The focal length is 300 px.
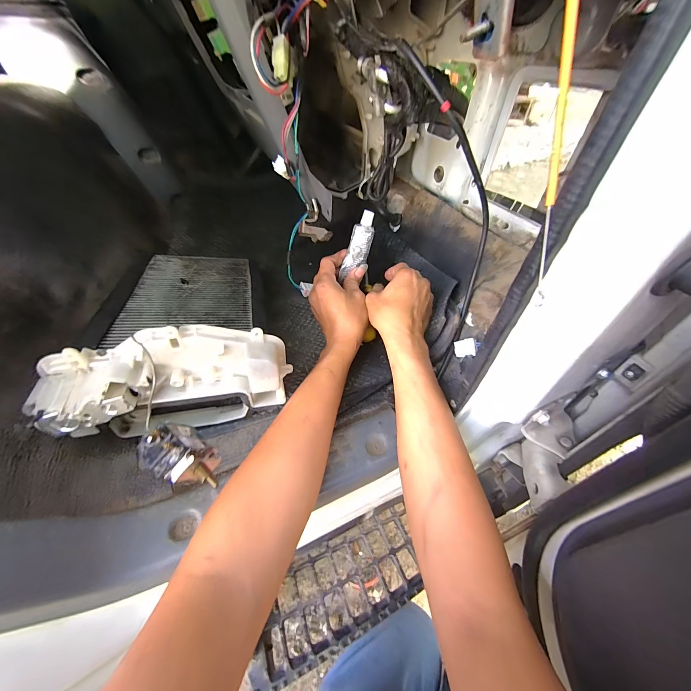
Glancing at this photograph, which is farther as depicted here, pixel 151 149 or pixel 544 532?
pixel 151 149

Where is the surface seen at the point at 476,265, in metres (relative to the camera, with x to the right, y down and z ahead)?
(0.170, -0.103, 0.389)

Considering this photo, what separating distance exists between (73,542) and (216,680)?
0.587 ft

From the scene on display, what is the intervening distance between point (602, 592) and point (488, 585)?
0.077 meters

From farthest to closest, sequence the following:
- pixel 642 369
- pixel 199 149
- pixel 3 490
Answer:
pixel 199 149 > pixel 642 369 > pixel 3 490

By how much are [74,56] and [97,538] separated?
0.759 metres

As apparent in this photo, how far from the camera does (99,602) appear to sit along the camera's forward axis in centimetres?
25.5

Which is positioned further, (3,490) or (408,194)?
(408,194)

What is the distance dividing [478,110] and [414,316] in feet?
1.156

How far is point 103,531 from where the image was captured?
0.914 ft

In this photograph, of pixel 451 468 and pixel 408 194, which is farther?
pixel 408 194

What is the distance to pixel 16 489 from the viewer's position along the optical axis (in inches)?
10.91

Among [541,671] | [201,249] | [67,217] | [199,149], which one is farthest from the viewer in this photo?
[199,149]

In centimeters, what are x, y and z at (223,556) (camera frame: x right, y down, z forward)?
(-9.3, 16.0, 22.8)

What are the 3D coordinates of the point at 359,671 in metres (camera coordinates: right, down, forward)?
(0.022, 0.521, 0.480)

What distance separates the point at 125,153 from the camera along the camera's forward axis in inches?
24.09

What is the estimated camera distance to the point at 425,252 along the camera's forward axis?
55.6cm

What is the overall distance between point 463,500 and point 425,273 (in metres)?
0.364

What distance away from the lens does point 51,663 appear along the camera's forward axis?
1.095 ft

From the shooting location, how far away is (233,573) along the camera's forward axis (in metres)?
0.223

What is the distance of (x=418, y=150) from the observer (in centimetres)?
60.2

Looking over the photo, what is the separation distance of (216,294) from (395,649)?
2.096 feet

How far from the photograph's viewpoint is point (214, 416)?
374 mm
